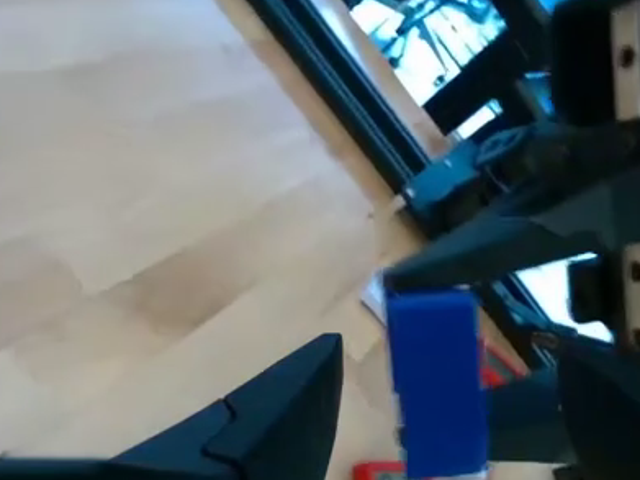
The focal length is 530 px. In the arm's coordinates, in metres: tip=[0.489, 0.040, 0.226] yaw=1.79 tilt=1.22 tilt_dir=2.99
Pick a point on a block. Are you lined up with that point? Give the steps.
Block: pixel (436, 382)
Spot straight below the gripper: (448, 358)
Offset right in the picture: about 0.000 m
Offset up in the picture: about -0.004 m
Picture right, in the arm's axes = (cos(yaw), sin(yaw)) = (cos(1.79), sin(1.79)) = (-0.217, 0.976)
Picture up, in the arm's axes = (-sin(yaw), cos(yaw)) = (-0.976, -0.217)
Move = offset right * picture right + offset up * picture up = 0.000 * (-0.217, 0.976) + (-0.004) * (-0.976, -0.217) = (0.004, 0.001) m
New position = tip + move = (0.489, 0.040) + (0.004, 0.001) = (0.493, 0.041) m
Distance to move = sqrt(0.004^2 + 0.001^2) = 0.004 m
Lined up (within 0.02 m)? 0.004 < 0.02, so yes
